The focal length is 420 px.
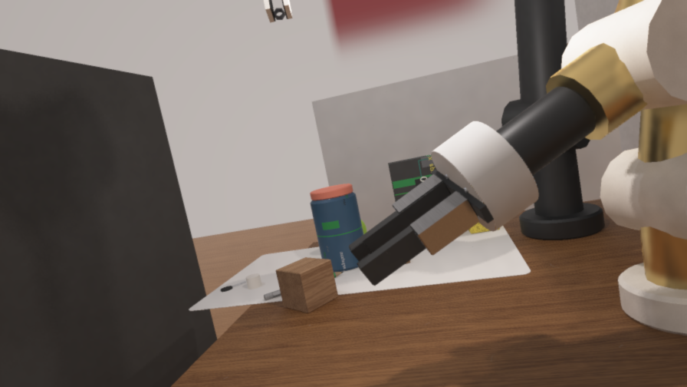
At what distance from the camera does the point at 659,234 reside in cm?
39.0

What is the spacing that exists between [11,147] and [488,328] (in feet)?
2.532

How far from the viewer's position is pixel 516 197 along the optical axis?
1.047 ft

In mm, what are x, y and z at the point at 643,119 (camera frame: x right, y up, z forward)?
(285, 70, 398)

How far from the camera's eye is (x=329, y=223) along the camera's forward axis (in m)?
0.748

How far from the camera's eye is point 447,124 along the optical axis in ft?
4.109

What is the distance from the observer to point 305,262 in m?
0.643

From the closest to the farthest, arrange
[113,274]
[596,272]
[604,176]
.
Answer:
1. [604,176]
2. [596,272]
3. [113,274]

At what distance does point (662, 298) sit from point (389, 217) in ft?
0.851

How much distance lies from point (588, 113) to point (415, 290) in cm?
35.4

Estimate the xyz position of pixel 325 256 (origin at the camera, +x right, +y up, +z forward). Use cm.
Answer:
(-3.3, -11.6, 76.9)

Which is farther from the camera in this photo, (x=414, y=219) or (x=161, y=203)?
(x=161, y=203)

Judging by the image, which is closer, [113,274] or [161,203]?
[113,274]

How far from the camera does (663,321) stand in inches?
15.00

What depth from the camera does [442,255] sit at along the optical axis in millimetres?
739

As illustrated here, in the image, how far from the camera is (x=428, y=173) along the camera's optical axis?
0.811 m

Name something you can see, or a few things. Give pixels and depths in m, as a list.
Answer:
- cylinder (254,281): 0.764 m
- jar (336,224): 0.746 m
- block (307,284): 0.598 m

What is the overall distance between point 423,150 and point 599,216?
0.635 metres
